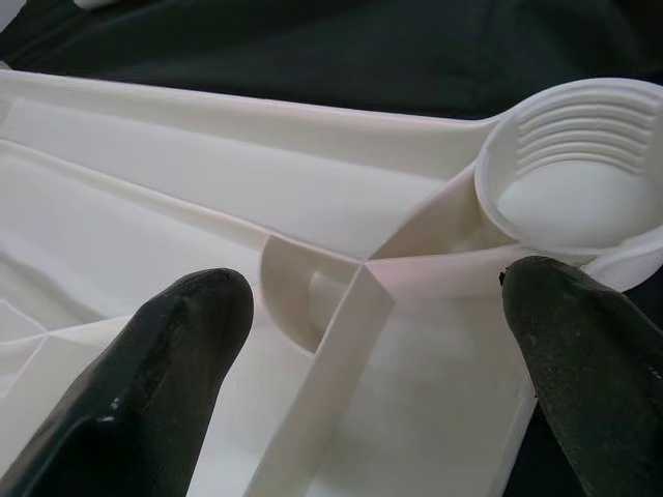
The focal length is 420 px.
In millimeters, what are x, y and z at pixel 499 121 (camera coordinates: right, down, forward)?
(50, -39, 127)

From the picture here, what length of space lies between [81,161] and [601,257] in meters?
0.295

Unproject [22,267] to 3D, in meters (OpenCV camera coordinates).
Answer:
(-0.182, 0.010, 0.243)

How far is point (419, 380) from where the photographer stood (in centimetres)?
14.1

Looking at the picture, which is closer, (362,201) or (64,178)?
(362,201)

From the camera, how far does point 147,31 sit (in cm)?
33.6

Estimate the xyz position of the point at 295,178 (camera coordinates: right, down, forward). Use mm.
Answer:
(-18, -33, 194)

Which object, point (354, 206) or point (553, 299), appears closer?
point (553, 299)

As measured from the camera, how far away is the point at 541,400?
0.087m

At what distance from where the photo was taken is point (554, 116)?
12.1 cm

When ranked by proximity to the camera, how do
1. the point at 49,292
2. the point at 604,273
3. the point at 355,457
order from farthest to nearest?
the point at 49,292
the point at 355,457
the point at 604,273

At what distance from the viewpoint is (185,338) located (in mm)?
70

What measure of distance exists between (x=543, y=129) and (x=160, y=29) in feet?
1.042

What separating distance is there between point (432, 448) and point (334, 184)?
111 millimetres

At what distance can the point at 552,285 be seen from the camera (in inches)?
3.23

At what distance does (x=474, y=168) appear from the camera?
0.129 metres

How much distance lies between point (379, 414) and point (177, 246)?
123 millimetres

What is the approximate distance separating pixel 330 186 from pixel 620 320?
13.5cm

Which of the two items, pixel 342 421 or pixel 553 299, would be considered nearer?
pixel 553 299

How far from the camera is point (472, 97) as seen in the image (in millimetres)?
166

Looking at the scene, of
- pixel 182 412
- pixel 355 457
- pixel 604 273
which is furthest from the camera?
pixel 355 457

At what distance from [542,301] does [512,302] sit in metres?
0.014

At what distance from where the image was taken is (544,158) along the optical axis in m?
0.129
